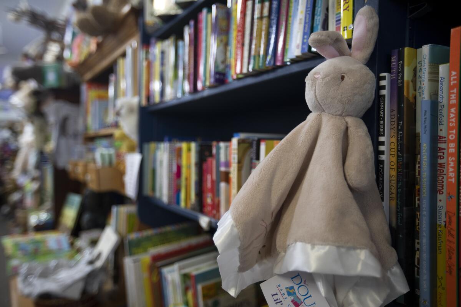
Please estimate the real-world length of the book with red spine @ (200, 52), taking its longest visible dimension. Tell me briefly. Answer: 8.8 inches or so.
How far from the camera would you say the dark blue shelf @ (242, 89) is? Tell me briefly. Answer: Roughly 38.9 inches from the viewpoint.
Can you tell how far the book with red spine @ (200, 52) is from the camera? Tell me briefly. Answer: 43.8 inches.
